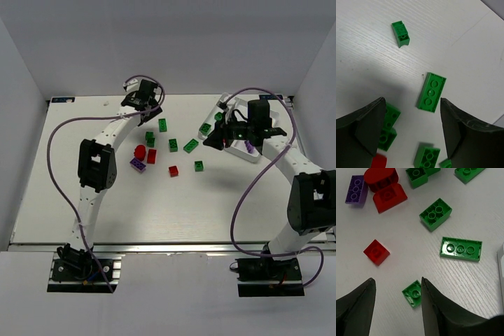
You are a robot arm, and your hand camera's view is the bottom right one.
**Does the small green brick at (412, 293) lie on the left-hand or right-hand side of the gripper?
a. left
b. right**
b

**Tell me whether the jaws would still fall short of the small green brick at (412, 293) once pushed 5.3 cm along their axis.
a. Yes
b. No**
a

